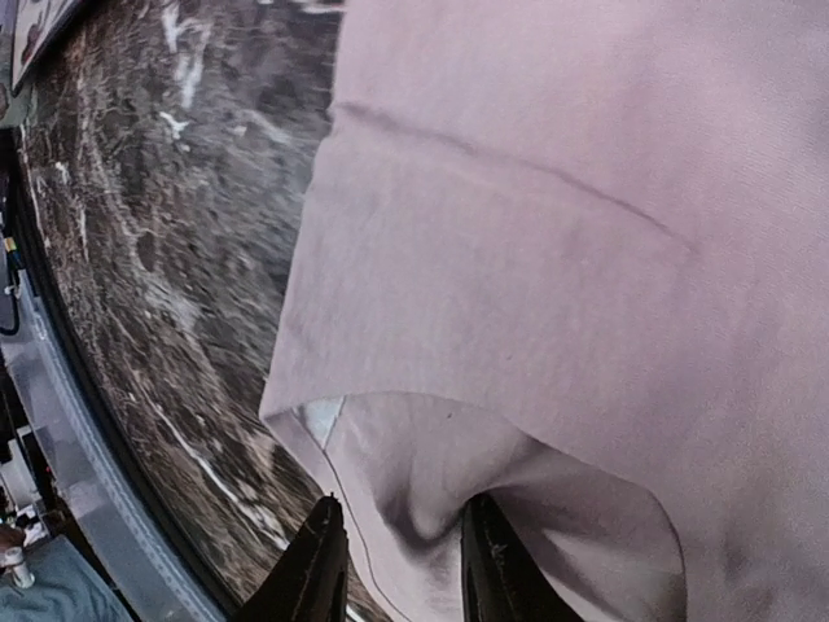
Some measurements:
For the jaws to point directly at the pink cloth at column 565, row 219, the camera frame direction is up.
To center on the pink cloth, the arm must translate right.
